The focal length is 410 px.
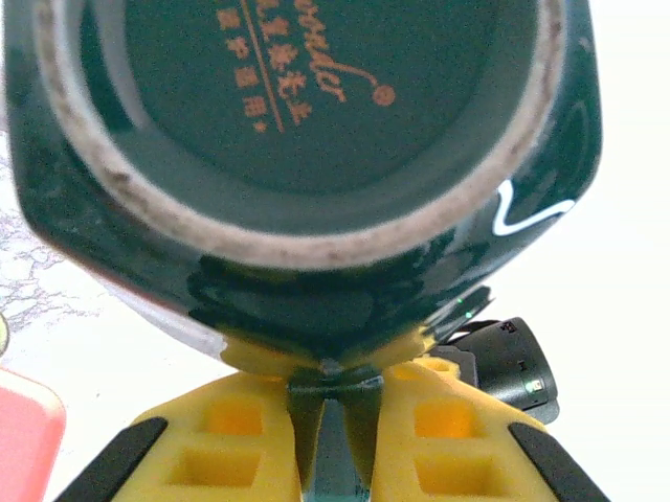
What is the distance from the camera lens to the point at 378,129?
0.057 meters

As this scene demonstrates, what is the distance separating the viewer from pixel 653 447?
0.494 m

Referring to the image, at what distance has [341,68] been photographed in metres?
0.058

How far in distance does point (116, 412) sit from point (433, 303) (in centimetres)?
49.3

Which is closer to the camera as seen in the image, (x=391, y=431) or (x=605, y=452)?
(x=391, y=431)

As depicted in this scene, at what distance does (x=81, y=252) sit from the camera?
53 millimetres

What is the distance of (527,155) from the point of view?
0.053 meters

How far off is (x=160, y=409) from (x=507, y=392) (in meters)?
0.241

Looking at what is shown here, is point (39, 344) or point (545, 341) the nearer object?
point (39, 344)

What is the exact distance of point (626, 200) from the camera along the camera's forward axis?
61.6 cm

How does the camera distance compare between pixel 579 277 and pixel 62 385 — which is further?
pixel 579 277

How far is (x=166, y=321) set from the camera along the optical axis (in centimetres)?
6.2

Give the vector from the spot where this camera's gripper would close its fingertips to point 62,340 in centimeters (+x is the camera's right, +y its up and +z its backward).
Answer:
(-29.0, -6.8, -33.7)

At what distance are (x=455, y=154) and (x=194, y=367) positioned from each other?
2.014 feet

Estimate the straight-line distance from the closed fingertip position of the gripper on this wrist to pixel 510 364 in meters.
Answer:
0.199

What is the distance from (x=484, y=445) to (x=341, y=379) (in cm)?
2.4

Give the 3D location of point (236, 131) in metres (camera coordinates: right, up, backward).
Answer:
(-0.014, 0.016, -0.057)

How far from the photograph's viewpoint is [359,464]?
0.078 m

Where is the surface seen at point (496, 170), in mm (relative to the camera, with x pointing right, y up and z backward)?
(21, 10, -52)

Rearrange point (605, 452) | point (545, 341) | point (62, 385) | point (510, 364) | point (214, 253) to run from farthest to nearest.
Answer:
1. point (545, 341)
2. point (605, 452)
3. point (62, 385)
4. point (510, 364)
5. point (214, 253)

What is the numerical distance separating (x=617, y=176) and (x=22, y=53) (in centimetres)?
74.8

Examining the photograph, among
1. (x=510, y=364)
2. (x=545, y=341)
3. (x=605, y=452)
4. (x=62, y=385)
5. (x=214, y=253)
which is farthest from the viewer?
(x=545, y=341)

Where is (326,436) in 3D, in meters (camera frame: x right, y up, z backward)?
(-0.001, -0.036, -0.077)

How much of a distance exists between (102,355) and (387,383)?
0.486 m

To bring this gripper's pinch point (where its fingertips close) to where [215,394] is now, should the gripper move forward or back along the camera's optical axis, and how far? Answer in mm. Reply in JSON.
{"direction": "back", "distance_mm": 23}

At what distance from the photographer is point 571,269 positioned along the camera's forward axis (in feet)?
2.010

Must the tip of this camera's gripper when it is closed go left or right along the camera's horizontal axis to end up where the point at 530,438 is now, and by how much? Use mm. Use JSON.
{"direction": "right", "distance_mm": 28}
